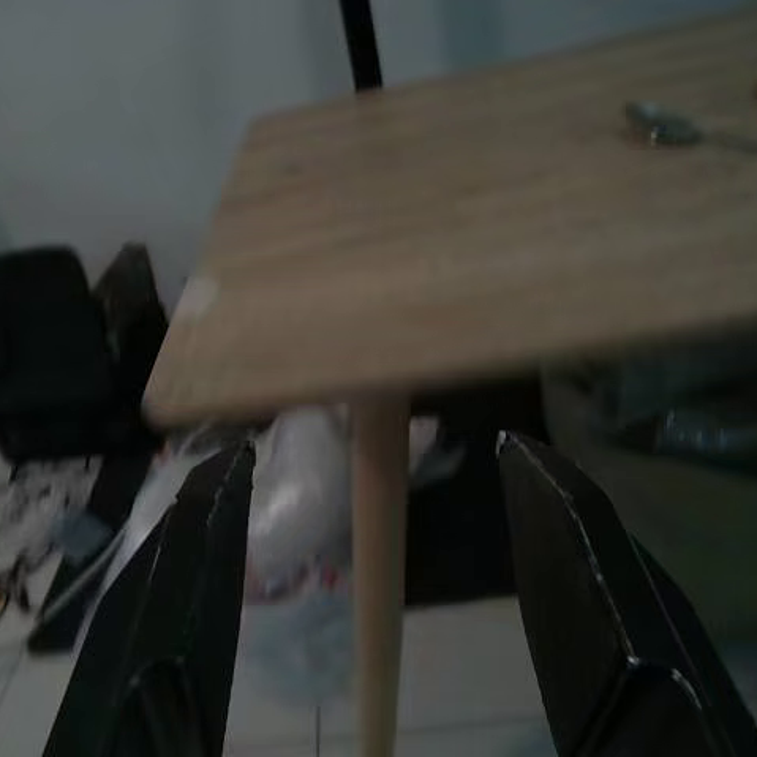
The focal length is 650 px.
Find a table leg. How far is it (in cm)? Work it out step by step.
Position in the image: (378, 569)
Edges: (354, 576), (403, 576)
Size in the image = 403 - 354 = 49 px
True size ≈ 4.2 cm
Distance from the camera = focal length × true size / size in the image = 650 × 4.2 / 49 = 55.7 cm
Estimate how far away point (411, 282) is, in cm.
39.0
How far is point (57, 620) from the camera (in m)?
1.053
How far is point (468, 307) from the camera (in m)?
0.352
